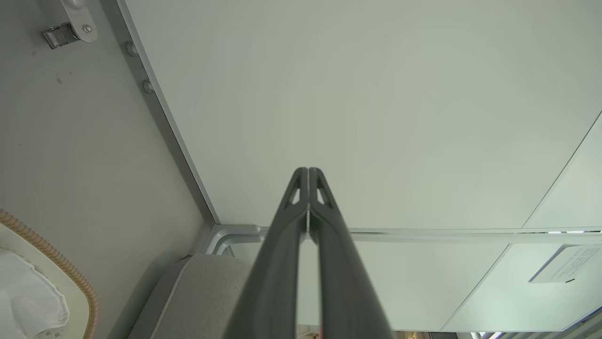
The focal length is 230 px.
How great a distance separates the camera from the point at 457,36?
44.7cm

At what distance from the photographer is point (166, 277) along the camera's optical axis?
65.6 centimetres

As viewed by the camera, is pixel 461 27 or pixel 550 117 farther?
pixel 550 117

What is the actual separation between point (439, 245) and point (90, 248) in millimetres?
1001

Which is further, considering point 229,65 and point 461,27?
point 229,65

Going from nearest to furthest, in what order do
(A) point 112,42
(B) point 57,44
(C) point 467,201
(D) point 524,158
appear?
(B) point 57,44, (A) point 112,42, (D) point 524,158, (C) point 467,201

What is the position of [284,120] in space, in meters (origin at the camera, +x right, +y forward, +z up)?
(-0.045, 0.609, 0.111)

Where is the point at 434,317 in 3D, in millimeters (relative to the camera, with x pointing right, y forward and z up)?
(669, 1122, -779)

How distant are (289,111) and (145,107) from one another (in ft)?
1.347

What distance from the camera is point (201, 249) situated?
901 mm

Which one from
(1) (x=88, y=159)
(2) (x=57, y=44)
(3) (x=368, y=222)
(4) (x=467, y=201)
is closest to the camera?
(2) (x=57, y=44)

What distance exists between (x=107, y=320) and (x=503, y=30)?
3.439 ft

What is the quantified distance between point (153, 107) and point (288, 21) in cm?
46.6

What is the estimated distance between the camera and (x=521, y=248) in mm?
757

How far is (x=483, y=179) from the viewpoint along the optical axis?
0.638 meters

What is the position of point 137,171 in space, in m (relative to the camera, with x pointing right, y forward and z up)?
(-0.440, 0.603, -0.024)

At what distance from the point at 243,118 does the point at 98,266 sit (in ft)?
1.560

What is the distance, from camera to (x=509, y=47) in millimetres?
444

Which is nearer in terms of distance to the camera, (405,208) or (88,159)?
(88,159)

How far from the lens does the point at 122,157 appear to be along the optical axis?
0.559 m

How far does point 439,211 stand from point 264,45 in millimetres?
710

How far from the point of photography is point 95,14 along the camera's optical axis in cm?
47.7

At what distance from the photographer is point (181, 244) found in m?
0.782
